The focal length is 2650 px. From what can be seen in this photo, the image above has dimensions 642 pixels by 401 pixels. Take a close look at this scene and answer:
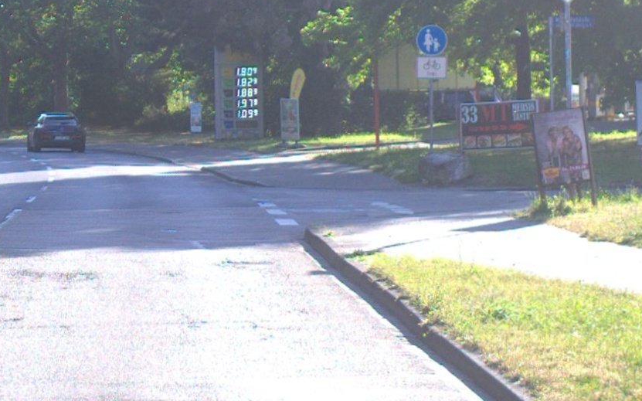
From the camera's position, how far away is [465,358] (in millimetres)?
16428

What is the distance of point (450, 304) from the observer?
1851cm

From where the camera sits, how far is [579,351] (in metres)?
15.3

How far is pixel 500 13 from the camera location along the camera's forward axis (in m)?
58.3

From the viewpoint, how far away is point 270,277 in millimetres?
24712

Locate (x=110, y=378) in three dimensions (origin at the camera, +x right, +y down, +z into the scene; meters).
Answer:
(-1.19, 1.00, 15.01)

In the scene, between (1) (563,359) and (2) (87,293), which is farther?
(2) (87,293)

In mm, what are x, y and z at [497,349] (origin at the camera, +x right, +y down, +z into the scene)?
(1038, 871, 15701)

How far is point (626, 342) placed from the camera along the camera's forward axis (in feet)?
52.2

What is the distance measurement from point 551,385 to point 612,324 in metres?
3.37

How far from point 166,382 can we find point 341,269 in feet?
37.1

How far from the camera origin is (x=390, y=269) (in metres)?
23.8

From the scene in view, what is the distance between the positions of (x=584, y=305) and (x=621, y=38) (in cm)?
3940

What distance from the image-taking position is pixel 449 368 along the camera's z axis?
52.8 ft

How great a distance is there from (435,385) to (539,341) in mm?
1458

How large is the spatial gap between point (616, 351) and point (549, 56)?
55.0 m

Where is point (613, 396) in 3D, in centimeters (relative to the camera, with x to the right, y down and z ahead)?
(141, 94, 1294)

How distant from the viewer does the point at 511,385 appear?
46.9ft

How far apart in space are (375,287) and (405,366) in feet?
23.3
